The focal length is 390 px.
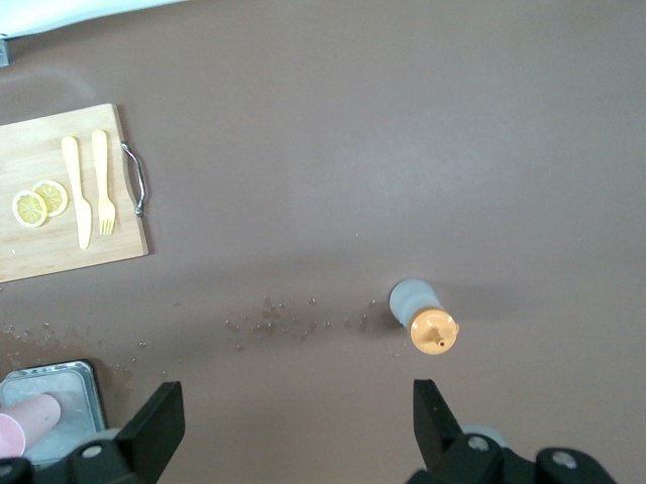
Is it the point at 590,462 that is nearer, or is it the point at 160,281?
the point at 590,462

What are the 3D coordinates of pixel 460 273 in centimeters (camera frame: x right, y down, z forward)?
(20.8, 4.6, 59.9)

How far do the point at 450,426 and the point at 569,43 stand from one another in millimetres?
648

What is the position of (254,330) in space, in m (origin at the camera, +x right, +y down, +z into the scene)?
(-0.113, 0.139, 0.625)

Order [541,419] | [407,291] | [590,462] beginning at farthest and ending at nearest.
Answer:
[541,419]
[407,291]
[590,462]

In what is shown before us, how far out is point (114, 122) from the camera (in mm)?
600

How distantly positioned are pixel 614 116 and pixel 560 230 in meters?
0.181

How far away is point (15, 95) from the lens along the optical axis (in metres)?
0.619

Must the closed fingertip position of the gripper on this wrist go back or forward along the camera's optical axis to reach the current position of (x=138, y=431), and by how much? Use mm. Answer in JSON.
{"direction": "back", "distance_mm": 50}

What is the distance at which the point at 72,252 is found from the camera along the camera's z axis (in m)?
0.615

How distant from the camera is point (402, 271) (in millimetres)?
604

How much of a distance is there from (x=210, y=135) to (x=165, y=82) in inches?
4.30

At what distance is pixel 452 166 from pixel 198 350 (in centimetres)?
49.5

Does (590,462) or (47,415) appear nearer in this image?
(590,462)

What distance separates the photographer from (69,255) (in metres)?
0.615

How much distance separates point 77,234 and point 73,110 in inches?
7.77

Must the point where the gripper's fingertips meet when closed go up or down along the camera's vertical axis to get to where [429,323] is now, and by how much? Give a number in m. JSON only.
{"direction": "down", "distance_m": 0.032}

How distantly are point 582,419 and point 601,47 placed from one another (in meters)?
0.562

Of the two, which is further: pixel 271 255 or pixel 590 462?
pixel 271 255

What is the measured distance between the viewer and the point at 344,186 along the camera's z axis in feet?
1.963

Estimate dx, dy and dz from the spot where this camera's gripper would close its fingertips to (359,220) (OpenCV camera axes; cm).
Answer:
(6.3, -9.6, 43.7)

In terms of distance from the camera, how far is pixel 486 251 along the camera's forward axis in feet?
1.948

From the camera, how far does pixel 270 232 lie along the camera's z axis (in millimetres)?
611

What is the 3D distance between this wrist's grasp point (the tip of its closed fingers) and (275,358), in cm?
48.5

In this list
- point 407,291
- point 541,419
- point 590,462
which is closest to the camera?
point 590,462

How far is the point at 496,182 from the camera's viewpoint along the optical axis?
0.584 meters

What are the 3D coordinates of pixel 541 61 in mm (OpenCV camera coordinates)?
(316, -268, 566)
